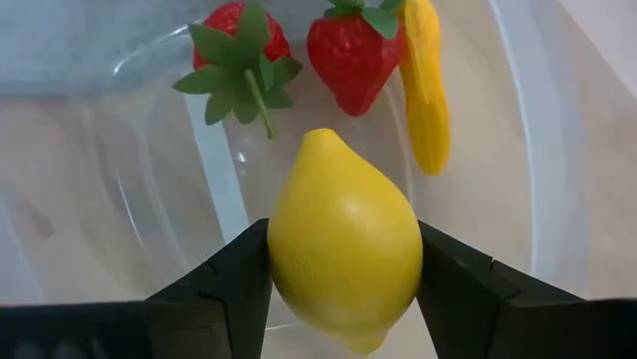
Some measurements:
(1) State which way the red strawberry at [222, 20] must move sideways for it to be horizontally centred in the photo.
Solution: Right
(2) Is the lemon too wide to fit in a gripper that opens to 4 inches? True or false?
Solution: False
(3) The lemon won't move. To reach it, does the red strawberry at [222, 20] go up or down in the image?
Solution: Down
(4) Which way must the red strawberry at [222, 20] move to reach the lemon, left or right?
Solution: Right
